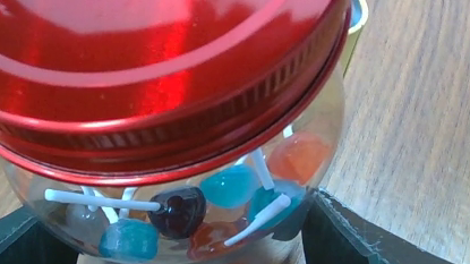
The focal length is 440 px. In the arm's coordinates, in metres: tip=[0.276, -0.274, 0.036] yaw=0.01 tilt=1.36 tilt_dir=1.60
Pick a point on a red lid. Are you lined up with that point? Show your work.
Red lid: at (124, 10)
Going straight down, the gripper lands at: (193, 194)
Offset right in the image ≈ 0.005 m, ignoring height (the point only appears left of the landing spot because of the viewpoint)
Offset up in the image ≈ -0.015 m, ignoring height (the point only appears above the landing spot because of the viewpoint)
Image right, in the arm's axes = (cos(yaw), sin(yaw)) = (cos(0.01), sin(0.01)) = (1.000, 0.010)
Image up, in the arm's axes = (-sin(yaw), cos(yaw)) = (-0.010, 1.000)
Move = offset right × image right + offset up × image up = 0.005 × (1.000, 0.010) + (-0.015) × (-0.010, 1.000) = (0.005, -0.015) m
Goal = tip + move = (0.276, -0.274) + (0.005, -0.015) = (0.281, -0.289) m
Distance to move = √(0.005² + (-0.015)²) = 0.016 m
Lined up (within 0.02 m)? 0.016 < 0.02, so yes
